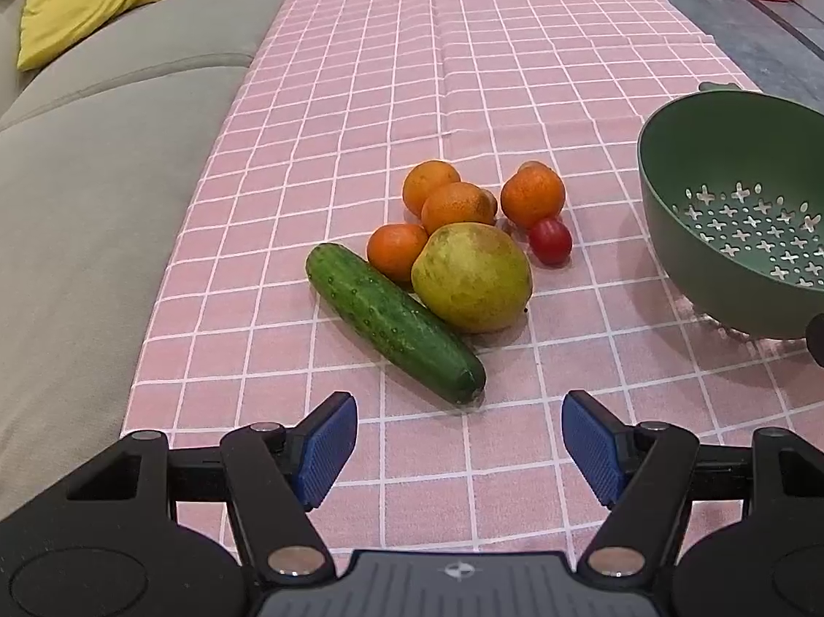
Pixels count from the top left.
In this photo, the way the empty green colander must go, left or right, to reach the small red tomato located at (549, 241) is left.
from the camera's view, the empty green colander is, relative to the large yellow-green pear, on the right.
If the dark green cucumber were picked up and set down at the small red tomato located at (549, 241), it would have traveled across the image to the right.
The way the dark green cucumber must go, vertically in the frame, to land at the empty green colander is up.
